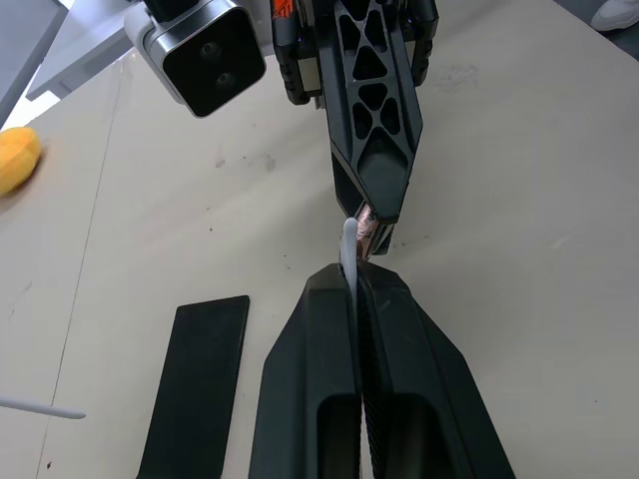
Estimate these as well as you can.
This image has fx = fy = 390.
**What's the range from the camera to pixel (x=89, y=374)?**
0.280 m

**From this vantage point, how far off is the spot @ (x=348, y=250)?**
0.094 m

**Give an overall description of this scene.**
Two black robotic grippers meet over a pale, slightly marked tabletop, with a thin white stick at the tip of the nearer one. A silver and black camera-like device is mounted beside the far gripper. A flat black item, another thin white stick and a yellow object are on the left side of the table.

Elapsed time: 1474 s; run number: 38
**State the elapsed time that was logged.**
1474 s

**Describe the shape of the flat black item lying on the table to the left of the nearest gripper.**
It is a flat, elongated rectangle.

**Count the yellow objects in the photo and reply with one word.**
One

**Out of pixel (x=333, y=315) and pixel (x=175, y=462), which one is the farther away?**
pixel (x=175, y=462)

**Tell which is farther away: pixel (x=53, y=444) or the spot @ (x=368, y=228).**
pixel (x=53, y=444)

